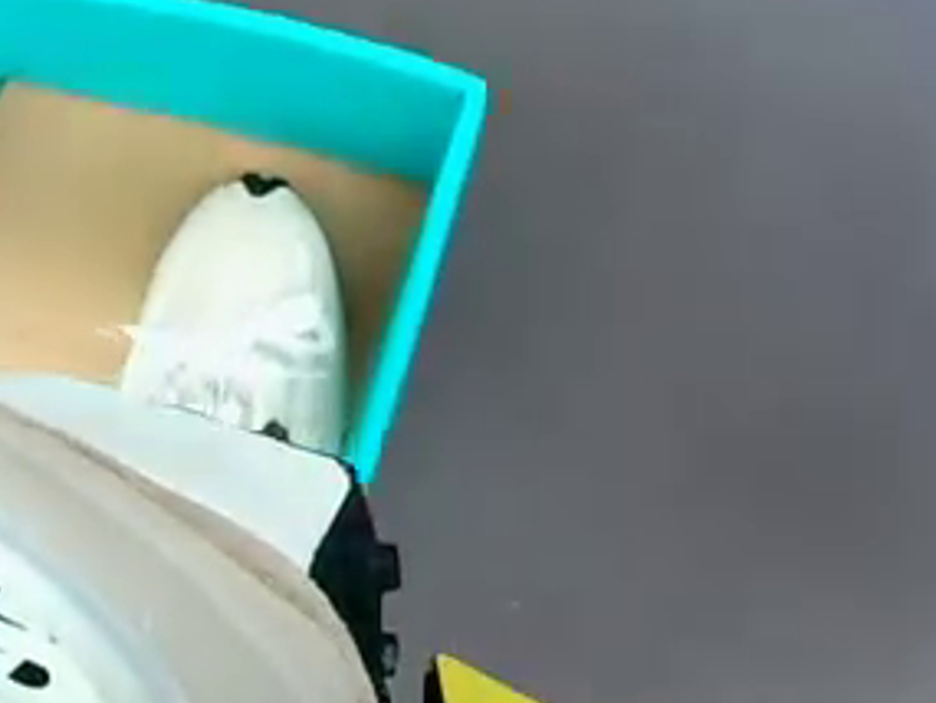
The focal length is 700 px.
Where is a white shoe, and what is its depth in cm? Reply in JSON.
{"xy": [238, 343], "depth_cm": 29.1}
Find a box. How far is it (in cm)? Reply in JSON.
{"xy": [21, 129], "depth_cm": 36.4}
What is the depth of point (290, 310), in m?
0.30
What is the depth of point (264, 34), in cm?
24.4
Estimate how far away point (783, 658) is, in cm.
39.9
